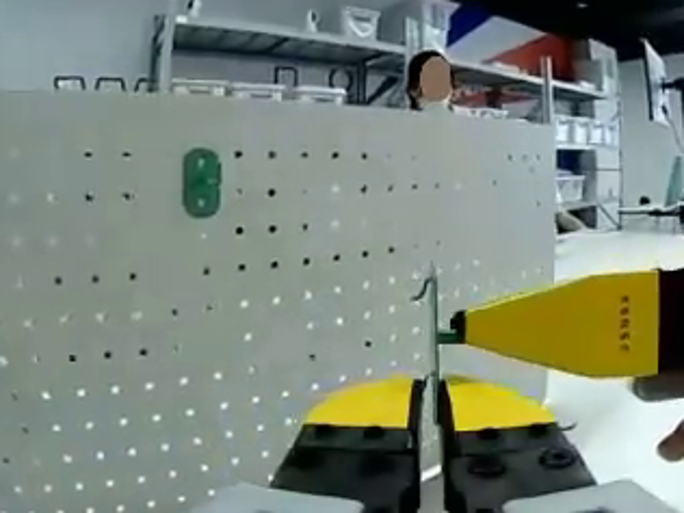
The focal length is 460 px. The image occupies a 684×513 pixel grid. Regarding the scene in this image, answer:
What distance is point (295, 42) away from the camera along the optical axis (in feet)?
7.888

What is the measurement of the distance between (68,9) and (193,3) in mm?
929

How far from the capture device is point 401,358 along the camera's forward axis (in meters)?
0.405

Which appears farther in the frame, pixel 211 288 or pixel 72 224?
pixel 211 288

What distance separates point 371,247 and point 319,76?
291.3 centimetres

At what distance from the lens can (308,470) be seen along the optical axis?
75 mm

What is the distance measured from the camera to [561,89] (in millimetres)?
3740

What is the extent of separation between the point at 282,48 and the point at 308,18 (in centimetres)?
29.1

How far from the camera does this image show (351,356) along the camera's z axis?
376mm

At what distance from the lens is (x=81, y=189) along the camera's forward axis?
252 millimetres

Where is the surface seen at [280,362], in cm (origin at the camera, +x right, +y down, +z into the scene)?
(-4.8, 8.2, 34.4)

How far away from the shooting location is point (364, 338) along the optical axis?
38.0 cm

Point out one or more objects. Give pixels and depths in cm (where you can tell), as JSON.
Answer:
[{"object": "thin metal hook", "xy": [429, 349]}, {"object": "green plate", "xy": [202, 182], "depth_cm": 29.2}, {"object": "pegboard", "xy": [48, 349], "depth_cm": 25.4}]

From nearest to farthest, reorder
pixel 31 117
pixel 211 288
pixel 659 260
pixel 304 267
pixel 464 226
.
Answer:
pixel 31 117
pixel 211 288
pixel 304 267
pixel 464 226
pixel 659 260

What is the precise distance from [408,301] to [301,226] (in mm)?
123

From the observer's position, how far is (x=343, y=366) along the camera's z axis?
37.3 cm

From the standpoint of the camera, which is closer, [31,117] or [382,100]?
[31,117]

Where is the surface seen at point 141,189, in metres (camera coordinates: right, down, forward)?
(-0.129, -0.037, 0.272)
